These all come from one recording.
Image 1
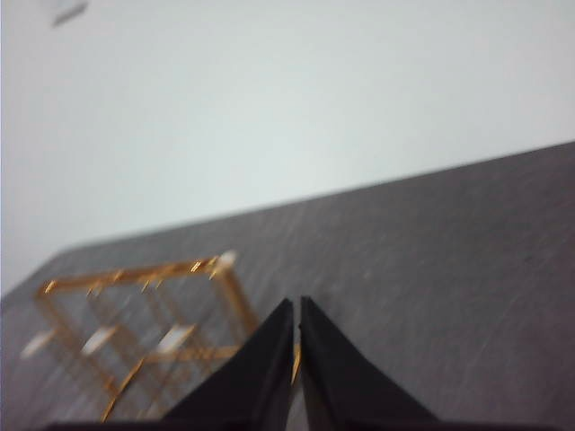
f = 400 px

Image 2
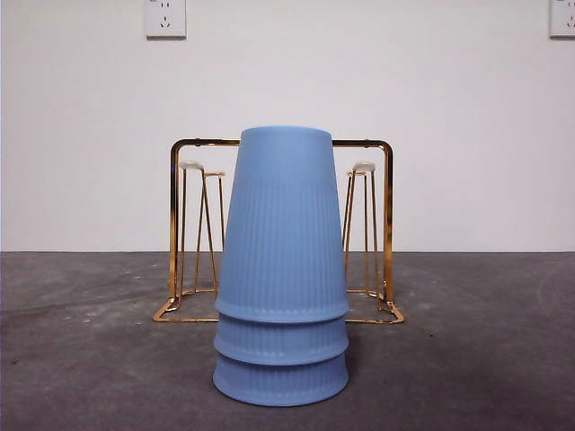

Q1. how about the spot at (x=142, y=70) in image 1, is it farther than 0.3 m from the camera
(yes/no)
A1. yes

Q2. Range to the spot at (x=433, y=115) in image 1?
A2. roughly 0.688 m

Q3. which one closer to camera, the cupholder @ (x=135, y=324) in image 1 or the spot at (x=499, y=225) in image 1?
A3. the spot at (x=499, y=225) in image 1

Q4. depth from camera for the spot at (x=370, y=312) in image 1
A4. roughly 0.472 m

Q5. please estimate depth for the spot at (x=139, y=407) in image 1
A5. roughly 0.463 m

